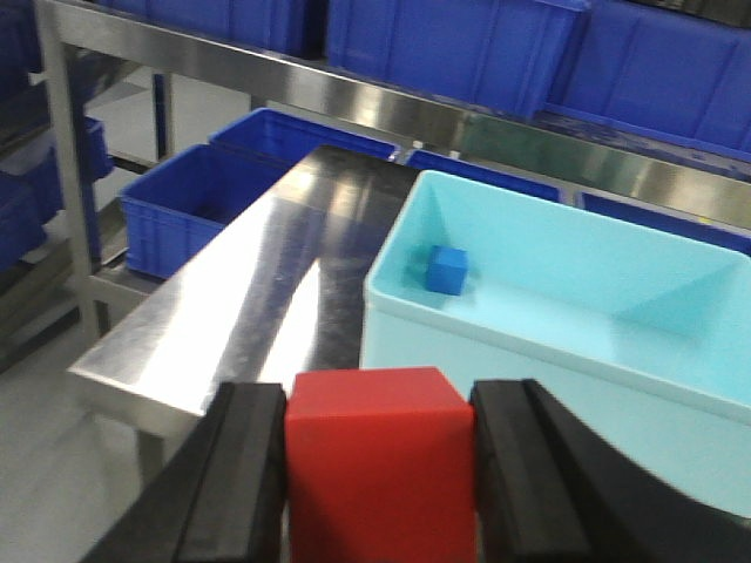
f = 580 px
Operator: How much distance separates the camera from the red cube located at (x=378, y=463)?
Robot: The camera is 0.102 meters from the red cube located at (x=378, y=463).
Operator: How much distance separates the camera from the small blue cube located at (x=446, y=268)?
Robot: The camera is 0.555 meters from the small blue cube located at (x=446, y=268).
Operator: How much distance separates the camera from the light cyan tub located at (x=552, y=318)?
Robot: The camera is 0.571 meters from the light cyan tub located at (x=552, y=318).
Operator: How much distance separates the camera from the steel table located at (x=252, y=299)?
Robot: The camera is 0.520 meters from the steel table located at (x=252, y=299).
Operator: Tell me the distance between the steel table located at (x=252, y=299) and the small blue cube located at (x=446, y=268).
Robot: Roughly 0.184 meters.
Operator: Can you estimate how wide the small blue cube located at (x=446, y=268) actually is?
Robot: Approximately 0.040 meters.
